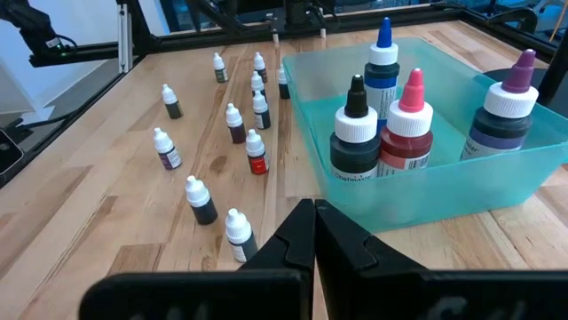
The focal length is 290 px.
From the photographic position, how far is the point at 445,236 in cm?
21.9

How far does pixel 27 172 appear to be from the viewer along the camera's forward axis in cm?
34.2

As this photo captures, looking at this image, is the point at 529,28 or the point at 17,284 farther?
the point at 529,28

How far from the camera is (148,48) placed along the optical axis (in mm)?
664

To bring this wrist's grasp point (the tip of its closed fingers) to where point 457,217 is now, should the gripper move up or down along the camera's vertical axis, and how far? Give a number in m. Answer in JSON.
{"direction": "down", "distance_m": 0.026}

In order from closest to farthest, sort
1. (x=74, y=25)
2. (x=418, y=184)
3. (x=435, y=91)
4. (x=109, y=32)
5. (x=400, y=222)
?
(x=418, y=184) < (x=400, y=222) < (x=435, y=91) < (x=74, y=25) < (x=109, y=32)

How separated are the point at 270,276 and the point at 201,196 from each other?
211mm

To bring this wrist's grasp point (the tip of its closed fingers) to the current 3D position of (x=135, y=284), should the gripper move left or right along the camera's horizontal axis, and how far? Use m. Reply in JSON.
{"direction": "left", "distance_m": 0.029}

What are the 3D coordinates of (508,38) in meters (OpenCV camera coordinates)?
(0.387, -0.216, 0.502)

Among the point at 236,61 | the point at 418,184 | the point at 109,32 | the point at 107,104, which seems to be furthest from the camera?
the point at 109,32

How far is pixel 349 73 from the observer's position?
38.9 cm

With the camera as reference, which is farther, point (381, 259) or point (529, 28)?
point (529, 28)

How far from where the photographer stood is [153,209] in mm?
274

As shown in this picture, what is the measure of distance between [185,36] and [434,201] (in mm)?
685

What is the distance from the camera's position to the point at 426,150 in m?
0.19

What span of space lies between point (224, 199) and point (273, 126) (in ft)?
0.43

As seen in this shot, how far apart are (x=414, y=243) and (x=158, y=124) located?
35.5cm

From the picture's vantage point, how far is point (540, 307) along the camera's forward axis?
3.7 centimetres

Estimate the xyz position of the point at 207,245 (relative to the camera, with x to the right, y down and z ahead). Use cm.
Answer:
(-6.6, 6.8, 23.5)

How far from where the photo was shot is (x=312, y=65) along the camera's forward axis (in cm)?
37.9

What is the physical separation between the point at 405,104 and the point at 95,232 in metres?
0.28

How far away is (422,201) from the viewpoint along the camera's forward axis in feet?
0.67

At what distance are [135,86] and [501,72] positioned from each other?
0.58 m

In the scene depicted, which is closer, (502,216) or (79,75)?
(502,216)

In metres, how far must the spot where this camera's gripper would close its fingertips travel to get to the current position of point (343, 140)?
0.09

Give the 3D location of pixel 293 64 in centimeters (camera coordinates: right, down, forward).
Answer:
(0.6, -12.6, 37.4)

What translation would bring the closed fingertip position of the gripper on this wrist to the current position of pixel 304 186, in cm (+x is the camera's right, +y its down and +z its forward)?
(0.5, 0.5, 16.9)
